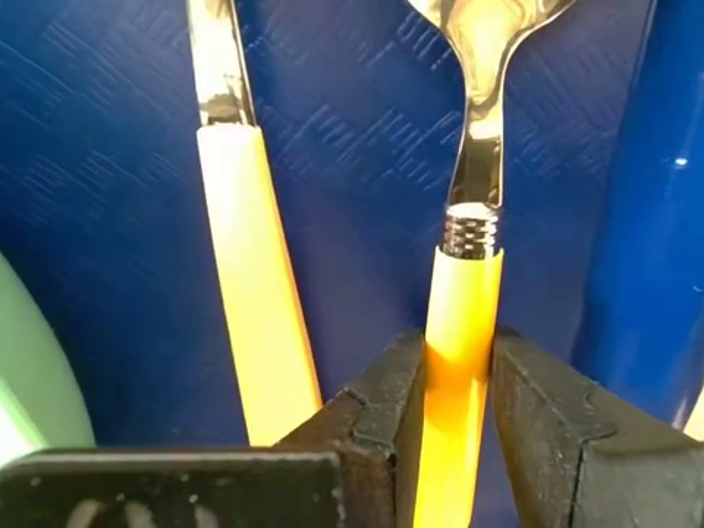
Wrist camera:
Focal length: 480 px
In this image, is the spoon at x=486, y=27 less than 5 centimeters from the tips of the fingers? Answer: No
